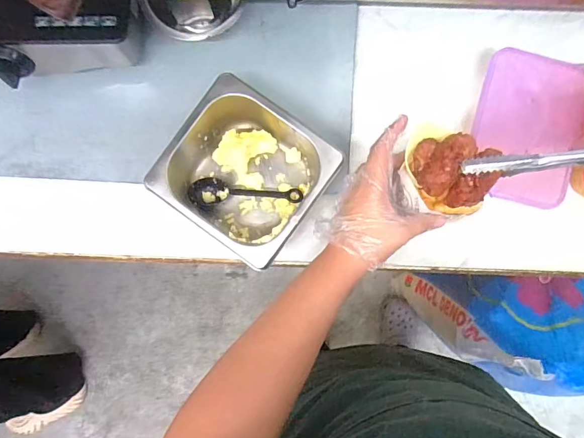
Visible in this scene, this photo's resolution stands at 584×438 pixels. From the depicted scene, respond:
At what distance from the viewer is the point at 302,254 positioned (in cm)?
50.2

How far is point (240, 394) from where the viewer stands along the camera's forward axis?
0.30 metres

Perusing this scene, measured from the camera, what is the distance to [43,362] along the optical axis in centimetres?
114.9

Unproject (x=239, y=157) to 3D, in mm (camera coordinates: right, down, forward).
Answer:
(-64, -75, 490)

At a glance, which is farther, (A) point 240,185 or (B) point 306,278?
(A) point 240,185

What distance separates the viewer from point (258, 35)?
529mm

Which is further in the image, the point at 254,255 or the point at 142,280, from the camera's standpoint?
the point at 142,280

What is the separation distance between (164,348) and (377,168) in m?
1.07

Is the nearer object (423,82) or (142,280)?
(423,82)

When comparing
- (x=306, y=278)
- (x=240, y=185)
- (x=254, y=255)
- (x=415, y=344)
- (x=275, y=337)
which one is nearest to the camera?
(x=275, y=337)

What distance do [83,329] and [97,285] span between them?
0.491 feet

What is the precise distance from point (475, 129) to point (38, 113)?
0.57m

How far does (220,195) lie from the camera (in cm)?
50.2

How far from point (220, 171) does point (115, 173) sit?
0.461 ft

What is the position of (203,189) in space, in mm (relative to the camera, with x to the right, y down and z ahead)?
(-112, -37, 508)

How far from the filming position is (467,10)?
1.697 feet

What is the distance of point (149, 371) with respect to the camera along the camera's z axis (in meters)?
1.22

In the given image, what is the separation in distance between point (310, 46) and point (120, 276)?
43.38 inches

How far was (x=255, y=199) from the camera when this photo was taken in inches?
19.89

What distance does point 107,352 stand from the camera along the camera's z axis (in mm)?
1227

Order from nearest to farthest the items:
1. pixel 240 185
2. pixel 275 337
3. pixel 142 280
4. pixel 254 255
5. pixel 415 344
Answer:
pixel 275 337, pixel 254 255, pixel 240 185, pixel 415 344, pixel 142 280

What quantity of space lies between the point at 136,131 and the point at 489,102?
1.475 ft

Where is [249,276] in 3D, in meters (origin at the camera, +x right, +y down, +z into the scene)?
(-0.136, 0.183, 1.254)
